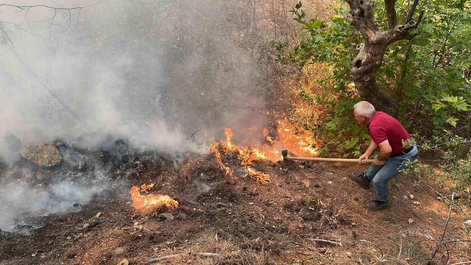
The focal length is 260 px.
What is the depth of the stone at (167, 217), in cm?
406.2
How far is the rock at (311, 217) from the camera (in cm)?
410.5
